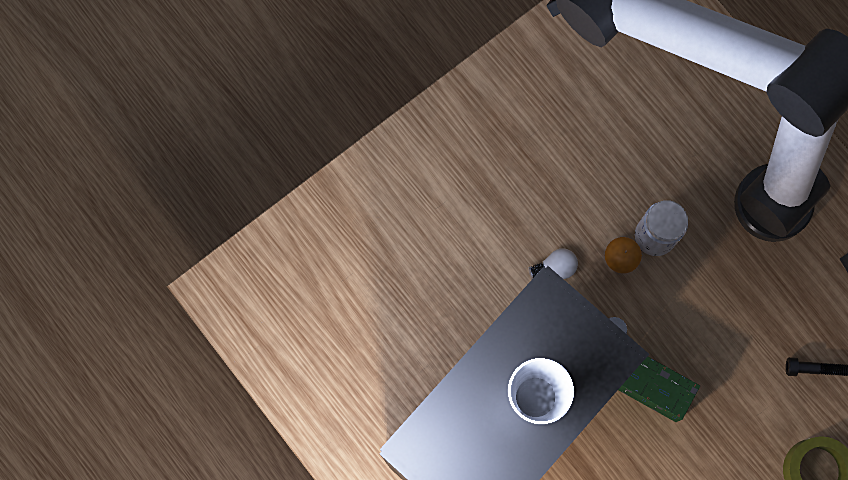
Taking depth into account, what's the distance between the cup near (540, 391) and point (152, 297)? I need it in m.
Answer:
1.55
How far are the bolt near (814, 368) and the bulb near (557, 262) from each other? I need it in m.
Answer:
0.46
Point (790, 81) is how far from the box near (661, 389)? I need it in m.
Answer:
0.64
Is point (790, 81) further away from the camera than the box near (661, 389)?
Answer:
no
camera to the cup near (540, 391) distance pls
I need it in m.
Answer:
1.95
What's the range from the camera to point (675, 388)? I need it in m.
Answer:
2.41
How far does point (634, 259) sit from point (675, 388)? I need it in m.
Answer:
0.22
